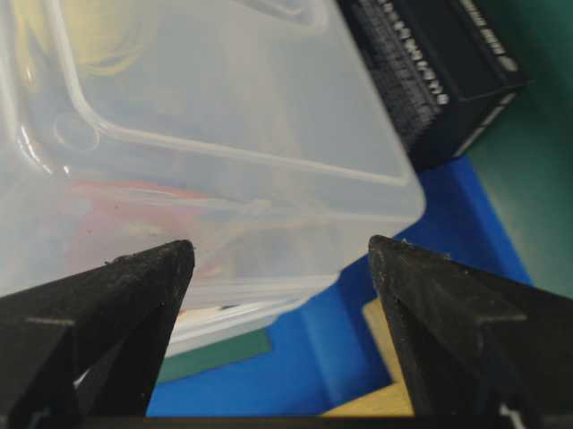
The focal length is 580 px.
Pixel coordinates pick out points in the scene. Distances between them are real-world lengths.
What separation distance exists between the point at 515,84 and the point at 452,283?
25.9 centimetres

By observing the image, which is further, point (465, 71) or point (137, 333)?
point (465, 71)

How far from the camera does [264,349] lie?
34.4 cm

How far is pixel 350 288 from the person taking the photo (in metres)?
0.370

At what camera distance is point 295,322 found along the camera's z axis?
0.355 meters

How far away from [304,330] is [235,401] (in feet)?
0.196

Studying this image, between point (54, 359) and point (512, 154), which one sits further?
point (512, 154)

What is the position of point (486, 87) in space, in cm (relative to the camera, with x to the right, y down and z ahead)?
(11.3, -7.6, 32.4)

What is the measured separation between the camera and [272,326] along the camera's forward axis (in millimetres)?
351

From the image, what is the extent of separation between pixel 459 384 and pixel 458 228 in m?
0.289

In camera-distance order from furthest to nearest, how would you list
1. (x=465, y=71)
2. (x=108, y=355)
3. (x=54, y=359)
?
(x=465, y=71)
(x=108, y=355)
(x=54, y=359)

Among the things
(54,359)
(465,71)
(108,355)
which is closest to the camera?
(54,359)

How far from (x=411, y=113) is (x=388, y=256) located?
24.0cm

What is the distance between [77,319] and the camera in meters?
0.090

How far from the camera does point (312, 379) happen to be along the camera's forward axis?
1.116 feet

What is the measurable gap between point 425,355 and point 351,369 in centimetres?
22.9

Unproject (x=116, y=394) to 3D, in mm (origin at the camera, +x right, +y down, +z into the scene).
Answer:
(-34, 35, 118)

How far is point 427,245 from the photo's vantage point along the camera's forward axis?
38.3 centimetres

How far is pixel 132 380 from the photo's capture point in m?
0.120

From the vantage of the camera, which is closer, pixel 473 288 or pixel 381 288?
pixel 473 288

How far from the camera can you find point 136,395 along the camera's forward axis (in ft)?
0.388

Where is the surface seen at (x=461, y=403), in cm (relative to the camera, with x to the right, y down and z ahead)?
(3.5, 3.6, 11.5)

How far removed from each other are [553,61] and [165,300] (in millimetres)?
298
